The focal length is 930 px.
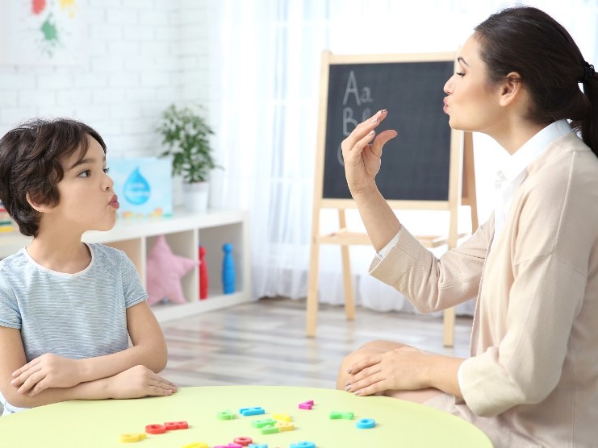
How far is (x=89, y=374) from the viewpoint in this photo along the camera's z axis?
5.18ft

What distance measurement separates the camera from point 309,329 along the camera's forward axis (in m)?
4.50

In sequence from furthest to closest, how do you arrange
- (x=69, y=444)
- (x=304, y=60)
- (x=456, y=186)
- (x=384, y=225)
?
(x=304, y=60) > (x=456, y=186) > (x=384, y=225) > (x=69, y=444)

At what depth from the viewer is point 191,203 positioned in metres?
5.35

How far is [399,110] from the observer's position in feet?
14.6

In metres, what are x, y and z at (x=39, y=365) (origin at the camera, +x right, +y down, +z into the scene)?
(-0.44, 0.24, 1.57)

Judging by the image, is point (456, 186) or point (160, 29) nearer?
point (456, 186)

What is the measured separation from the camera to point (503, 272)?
1492 mm

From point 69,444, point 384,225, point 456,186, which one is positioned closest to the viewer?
point 69,444

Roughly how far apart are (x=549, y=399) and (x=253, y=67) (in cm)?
418

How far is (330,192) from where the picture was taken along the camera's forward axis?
4.56 metres

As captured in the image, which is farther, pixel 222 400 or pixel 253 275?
pixel 253 275

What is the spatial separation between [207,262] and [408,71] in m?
1.89

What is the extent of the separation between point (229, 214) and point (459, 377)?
3968 millimetres

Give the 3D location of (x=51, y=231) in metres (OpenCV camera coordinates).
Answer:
(-0.48, 0.01, 1.78)

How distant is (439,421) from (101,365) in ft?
1.99

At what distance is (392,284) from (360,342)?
2.52 metres

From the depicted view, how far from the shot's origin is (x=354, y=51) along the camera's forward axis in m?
5.11

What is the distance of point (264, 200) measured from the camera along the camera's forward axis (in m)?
5.46

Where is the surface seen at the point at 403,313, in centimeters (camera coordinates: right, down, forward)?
(57, 49, 507)

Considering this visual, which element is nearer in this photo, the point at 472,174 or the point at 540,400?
the point at 540,400

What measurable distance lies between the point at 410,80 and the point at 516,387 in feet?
10.4

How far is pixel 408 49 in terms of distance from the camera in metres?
4.97
